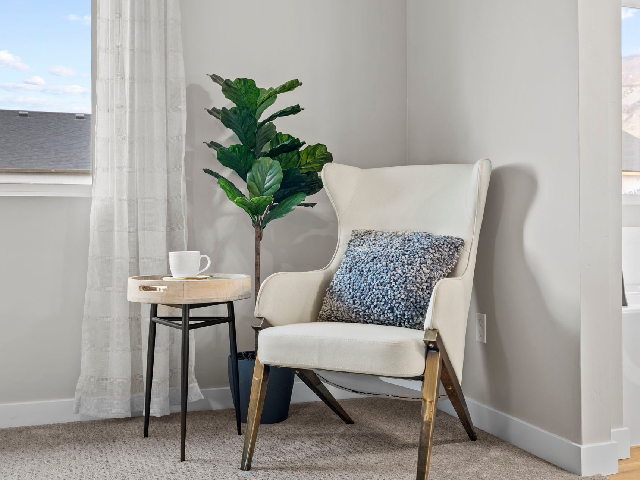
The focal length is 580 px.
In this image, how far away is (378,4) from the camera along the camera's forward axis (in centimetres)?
285

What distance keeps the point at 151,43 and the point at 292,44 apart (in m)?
0.66

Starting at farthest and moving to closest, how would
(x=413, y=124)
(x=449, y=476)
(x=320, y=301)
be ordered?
1. (x=413, y=124)
2. (x=320, y=301)
3. (x=449, y=476)

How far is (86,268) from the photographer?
7.95ft

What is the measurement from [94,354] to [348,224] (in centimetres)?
113

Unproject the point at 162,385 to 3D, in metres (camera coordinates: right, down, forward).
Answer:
(-0.63, 0.58, 2.35)

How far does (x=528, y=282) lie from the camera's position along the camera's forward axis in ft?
6.64

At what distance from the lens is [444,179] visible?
2.26 meters

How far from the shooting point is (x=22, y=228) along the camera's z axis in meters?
2.35

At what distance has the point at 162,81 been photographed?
241 centimetres

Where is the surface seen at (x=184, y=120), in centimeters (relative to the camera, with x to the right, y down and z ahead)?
(-56, -50, 243)

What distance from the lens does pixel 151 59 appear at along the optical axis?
2.38 meters

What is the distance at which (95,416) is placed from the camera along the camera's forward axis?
2.34 meters

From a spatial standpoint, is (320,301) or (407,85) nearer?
(320,301)

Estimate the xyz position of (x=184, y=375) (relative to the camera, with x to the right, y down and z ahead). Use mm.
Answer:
(-438, 437, 1904)

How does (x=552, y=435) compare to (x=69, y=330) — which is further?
(x=69, y=330)

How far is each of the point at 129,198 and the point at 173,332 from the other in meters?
0.57

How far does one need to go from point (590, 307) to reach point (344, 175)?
42.6 inches

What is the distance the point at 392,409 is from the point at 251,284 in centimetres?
82

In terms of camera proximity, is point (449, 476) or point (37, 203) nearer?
point (449, 476)

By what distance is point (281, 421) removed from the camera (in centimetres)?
235

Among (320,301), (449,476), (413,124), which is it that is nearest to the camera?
(449,476)

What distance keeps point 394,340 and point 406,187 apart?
88cm
